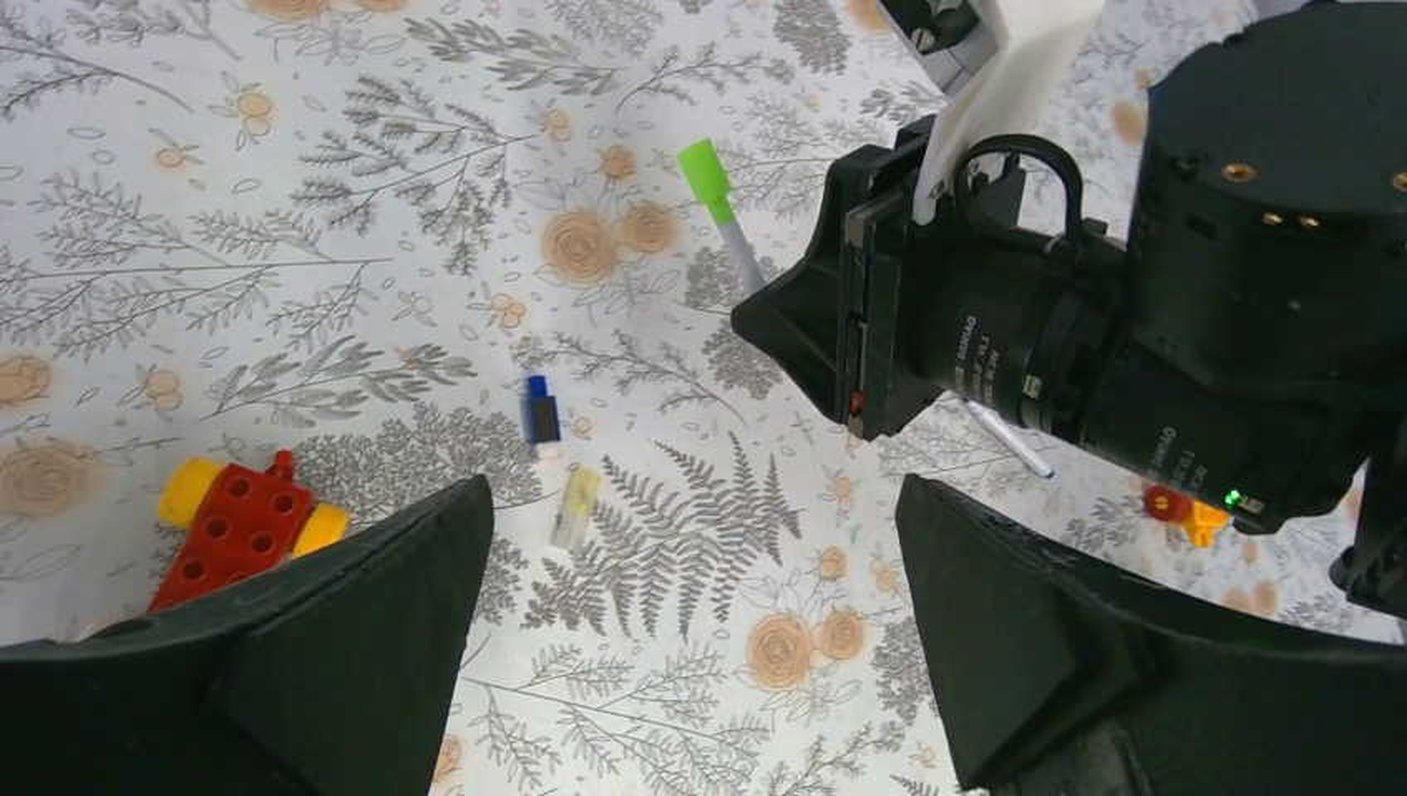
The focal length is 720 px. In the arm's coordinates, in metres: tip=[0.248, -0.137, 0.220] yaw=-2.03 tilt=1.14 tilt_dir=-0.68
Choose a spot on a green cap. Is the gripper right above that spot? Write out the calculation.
Green cap: pixel (701, 165)
Going straight down, the gripper lands at: (515, 531)
Error right in the image ≈ 0.049 m
Error up in the image ≈ 0.146 m
Image right, in the arm's axes = (cos(yaw), sin(yaw)) = (cos(-2.03), sin(-2.03)) = (-0.443, -0.896)
Image up, in the arm's axes = (-sin(yaw), cos(yaw)) = (0.896, -0.443)
Move = error right × image right + error up × image up = 0.049 × (-0.443, -0.896) + 0.146 × (0.896, -0.443) = (0.109, -0.109) m
Target = tip + move = (0.248, -0.137) + (0.109, -0.109) = (0.357, -0.246) m
Length of the move = √(0.109² + (-0.109)²) = 0.154 m
Lined up (within 0.02 m)? 0.154 ≥ 0.02, so no
